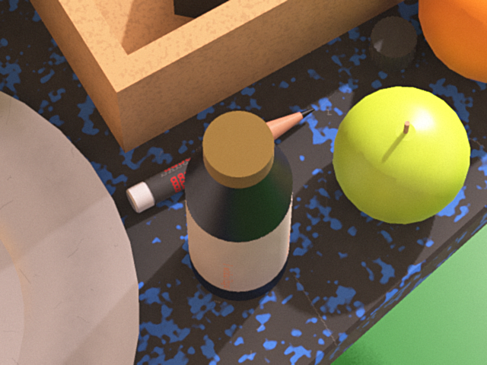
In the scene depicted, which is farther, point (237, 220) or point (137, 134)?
point (137, 134)

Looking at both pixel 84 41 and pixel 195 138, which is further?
pixel 195 138

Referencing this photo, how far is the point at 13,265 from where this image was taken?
1.019 m

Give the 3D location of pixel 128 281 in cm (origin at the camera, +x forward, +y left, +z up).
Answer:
(100.5, 5.4, -4.7)

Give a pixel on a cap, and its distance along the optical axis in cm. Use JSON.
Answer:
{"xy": [393, 43], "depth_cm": 104.6}

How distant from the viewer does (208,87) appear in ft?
3.378

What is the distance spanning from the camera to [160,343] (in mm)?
1009

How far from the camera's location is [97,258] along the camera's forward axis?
1011 mm

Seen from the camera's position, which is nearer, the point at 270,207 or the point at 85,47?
the point at 270,207

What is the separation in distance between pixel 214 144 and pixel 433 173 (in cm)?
13.5

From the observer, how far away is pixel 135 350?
993mm

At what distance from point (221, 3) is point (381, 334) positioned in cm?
78.8

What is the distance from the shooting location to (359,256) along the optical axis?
1025mm

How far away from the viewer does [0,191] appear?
1.028m

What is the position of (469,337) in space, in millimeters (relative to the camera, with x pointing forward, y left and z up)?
(1790, -190, -130)

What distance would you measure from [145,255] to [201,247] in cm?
6.6

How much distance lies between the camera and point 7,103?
103.8 cm

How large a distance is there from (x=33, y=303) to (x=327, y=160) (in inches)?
6.29
